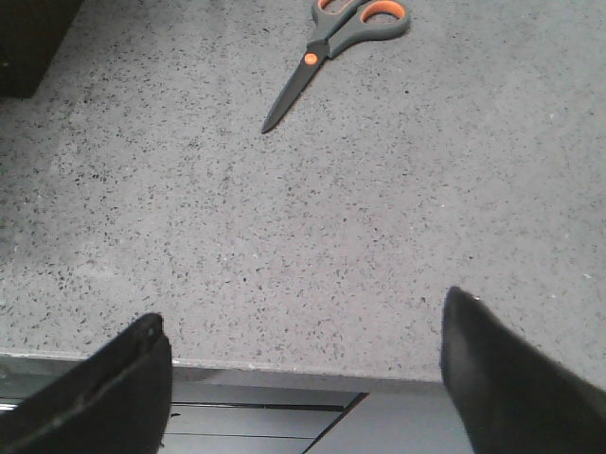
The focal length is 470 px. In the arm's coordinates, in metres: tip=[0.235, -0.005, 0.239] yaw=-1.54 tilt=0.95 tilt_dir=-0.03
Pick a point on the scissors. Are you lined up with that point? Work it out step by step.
Scissors: at (342, 28)
Going straight down, the gripper lands at: (289, 435)
Offset right in the image ≈ 0.042 m
Offset up in the image ≈ 0.308 m
Image right, in the arm's axes = (cos(yaw), sin(yaw)) = (cos(-1.54), sin(-1.54)) = (0.031, -1.000)
Image up, in the arm's axes = (-sin(yaw), cos(yaw)) = (1.000, 0.031)
Move = offset right * image right + offset up * image up = 0.042 * (0.031, -1.000) + 0.308 * (1.000, 0.031) = (0.309, -0.032) m
Target = tip + move = (0.235, -0.005) + (0.309, -0.032) = (0.544, -0.037) m
Distance to move = sqrt(0.309^2 + (-0.032)^2) = 0.311 m
Lined up (within 0.02 m)? 0.311 >= 0.02, so no
